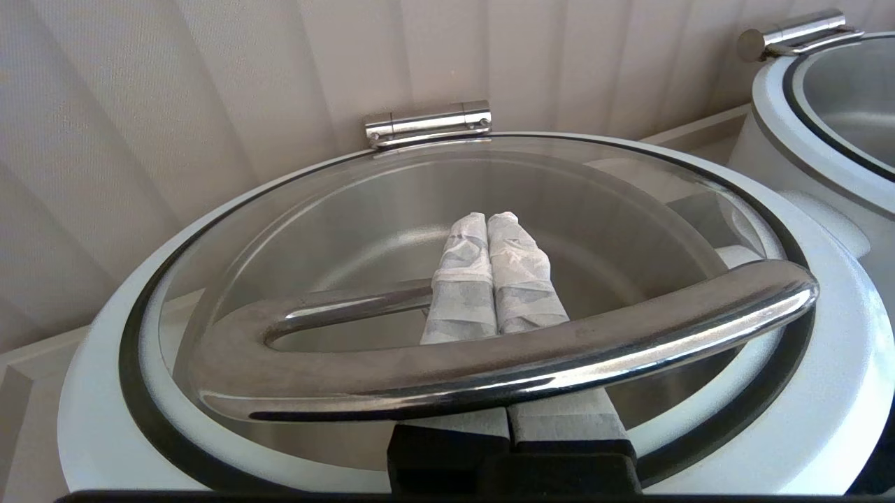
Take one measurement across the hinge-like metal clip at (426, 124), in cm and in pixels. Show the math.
Physical size ≈ 12.2 cm
Edges: (365, 133), (491, 115)
Size in the image = √((491 − 365)² + (133 − 115)²) = 127 px
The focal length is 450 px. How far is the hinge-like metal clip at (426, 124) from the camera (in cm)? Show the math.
Distance = focal length × physical size ÷ size in the image = 450 × 12.2 ÷ 127 = 43.2 cm
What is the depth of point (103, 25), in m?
0.32
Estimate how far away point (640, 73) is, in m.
0.52
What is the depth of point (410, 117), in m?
0.42
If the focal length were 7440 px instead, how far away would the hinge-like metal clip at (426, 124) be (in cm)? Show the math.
Distance = focal length × physical size ÷ size in the image = 7440 × 12.2 ÷ 127 = 714.7 cm
